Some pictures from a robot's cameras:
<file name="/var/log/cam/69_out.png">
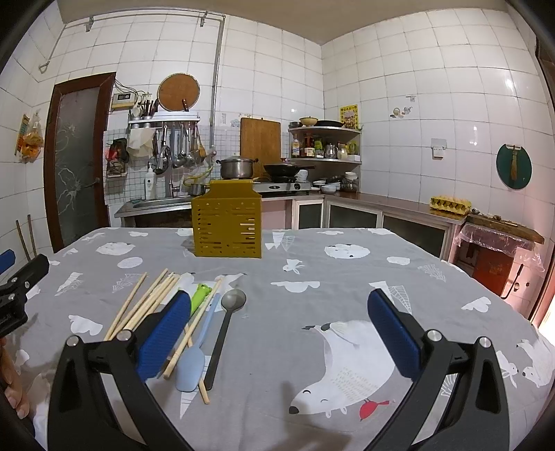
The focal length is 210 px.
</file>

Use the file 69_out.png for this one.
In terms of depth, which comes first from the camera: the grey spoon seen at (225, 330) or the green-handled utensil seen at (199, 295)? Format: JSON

{"answer": "grey spoon"}

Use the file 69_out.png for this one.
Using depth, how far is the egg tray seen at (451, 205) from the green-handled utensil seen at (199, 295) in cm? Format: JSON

{"answer_cm": 154.5}

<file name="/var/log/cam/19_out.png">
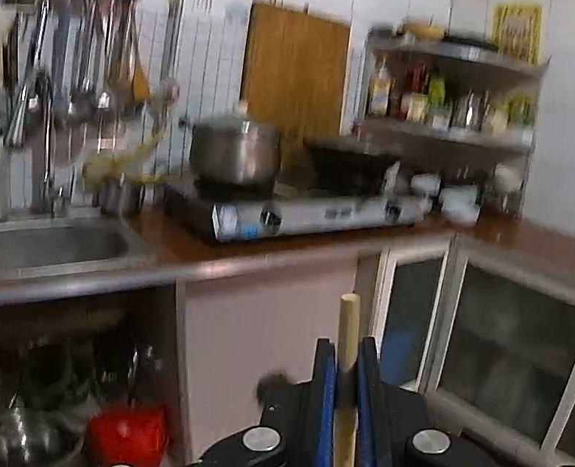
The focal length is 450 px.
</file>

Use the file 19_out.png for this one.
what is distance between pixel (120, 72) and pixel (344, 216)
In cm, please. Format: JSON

{"answer_cm": 76.8}

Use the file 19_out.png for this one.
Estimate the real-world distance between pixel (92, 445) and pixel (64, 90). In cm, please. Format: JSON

{"answer_cm": 95.9}

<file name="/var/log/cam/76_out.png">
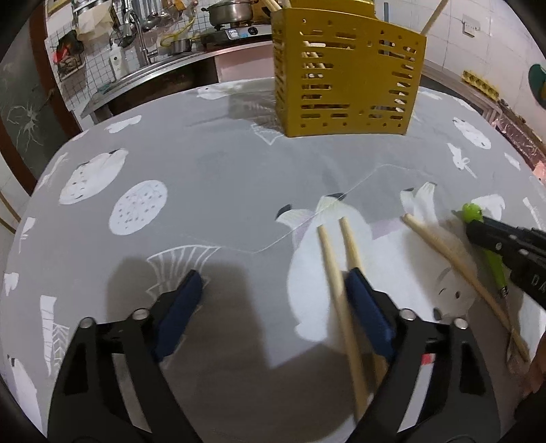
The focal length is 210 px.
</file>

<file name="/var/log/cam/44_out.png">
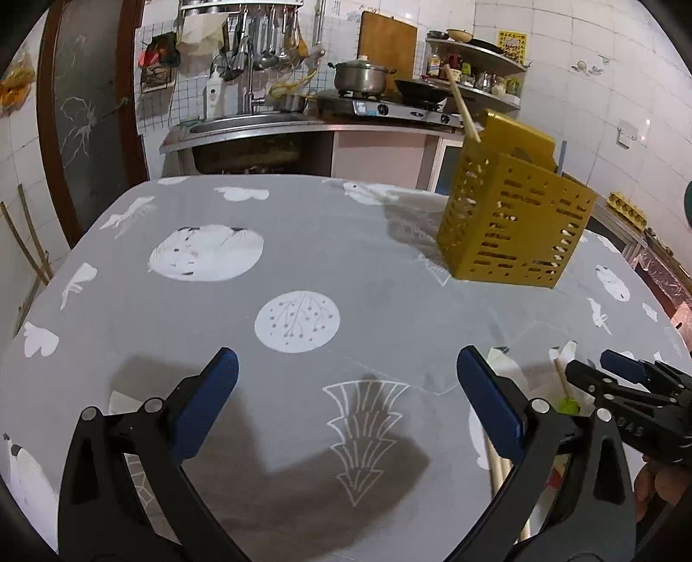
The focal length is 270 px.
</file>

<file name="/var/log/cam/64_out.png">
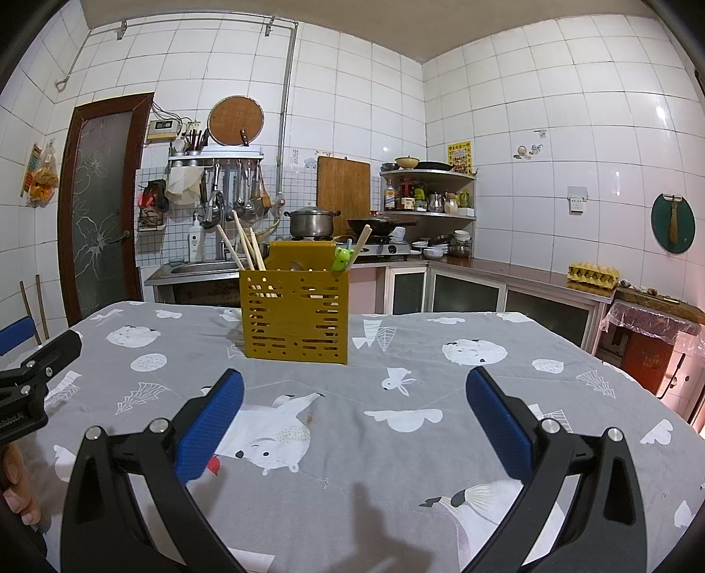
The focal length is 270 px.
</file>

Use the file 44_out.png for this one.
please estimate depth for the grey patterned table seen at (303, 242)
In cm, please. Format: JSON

{"answer_cm": 26.3}

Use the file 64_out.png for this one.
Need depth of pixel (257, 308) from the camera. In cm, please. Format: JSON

{"answer_cm": 36.0}

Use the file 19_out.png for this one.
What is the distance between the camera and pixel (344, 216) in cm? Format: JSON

{"answer_cm": 121.0}

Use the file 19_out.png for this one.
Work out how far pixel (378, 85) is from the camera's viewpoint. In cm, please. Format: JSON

{"answer_cm": 175.4}

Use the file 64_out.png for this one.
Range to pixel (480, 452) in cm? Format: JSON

{"answer_cm": 19.3}

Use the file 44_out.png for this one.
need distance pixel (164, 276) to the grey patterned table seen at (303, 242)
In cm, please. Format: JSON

{"answer_cm": 14.0}

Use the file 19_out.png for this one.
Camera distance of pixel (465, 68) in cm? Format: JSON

{"answer_cm": 172.1}

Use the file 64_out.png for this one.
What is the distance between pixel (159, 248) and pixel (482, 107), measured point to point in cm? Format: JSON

{"answer_cm": 252.2}

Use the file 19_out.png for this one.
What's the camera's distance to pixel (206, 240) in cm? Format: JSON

{"answer_cm": 106.3}

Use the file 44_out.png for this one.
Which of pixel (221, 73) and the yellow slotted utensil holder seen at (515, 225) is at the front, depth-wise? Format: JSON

{"answer": "yellow slotted utensil holder seen at (515, 225)"}

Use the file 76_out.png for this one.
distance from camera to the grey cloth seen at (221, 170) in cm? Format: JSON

{"answer_cm": 17.3}

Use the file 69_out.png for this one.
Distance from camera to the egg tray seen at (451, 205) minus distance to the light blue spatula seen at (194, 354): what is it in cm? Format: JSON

{"answer_cm": 90.9}

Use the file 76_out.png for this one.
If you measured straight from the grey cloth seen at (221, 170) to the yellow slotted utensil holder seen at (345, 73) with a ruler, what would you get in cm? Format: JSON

{"answer_cm": 14.4}

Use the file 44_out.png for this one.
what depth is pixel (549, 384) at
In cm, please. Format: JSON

{"answer_cm": 15.8}

